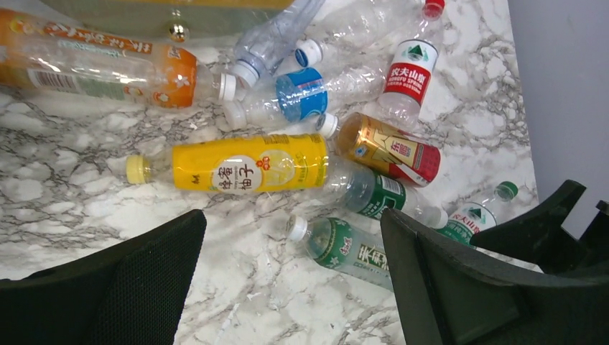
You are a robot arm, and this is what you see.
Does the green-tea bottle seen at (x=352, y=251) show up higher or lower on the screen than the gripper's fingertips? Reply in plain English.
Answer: The green-tea bottle seen at (x=352, y=251) is lower in the photo.
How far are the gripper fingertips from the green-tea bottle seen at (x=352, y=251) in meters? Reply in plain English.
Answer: Distance from the fingertips to the green-tea bottle seen at (x=352, y=251): 0.253 metres.
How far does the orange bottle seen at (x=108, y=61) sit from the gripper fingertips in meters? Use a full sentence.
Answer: The straight-line distance between the gripper tips and the orange bottle seen at (x=108, y=61) is 0.253 metres.
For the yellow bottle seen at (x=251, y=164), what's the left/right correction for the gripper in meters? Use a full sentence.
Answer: Relative to the jaws, the side-to-side position of the yellow bottle seen at (x=251, y=164) is 0.051 metres left.
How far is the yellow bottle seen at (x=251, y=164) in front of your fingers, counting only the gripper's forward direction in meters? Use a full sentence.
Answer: Along the tool axis, the yellow bottle seen at (x=251, y=164) sits beyond the tool tip by 0.144 metres.
